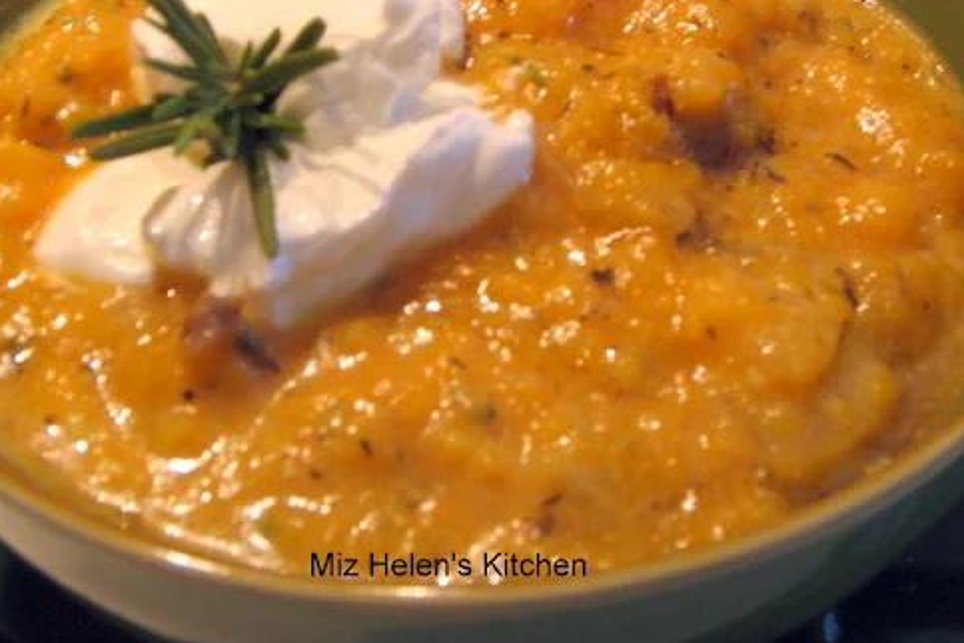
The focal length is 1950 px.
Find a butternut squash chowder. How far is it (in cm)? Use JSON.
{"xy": [531, 330], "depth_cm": 23.6}
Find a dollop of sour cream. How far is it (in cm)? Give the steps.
Location: (350, 112)
Edges: (106, 280), (458, 8)
Span in the image = √((458 - 106)² + (280 - 8)²) = 445 px
Physical span ≈ 5.5 cm
Distance from the camera = focal length · physical span / span in the image = 1950 · 5.5 / 445 = 24.1 cm
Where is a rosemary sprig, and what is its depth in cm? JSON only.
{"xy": [214, 96], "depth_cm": 23.8}
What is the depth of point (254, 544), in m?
0.219
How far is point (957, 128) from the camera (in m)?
0.273
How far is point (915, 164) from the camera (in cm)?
26.1
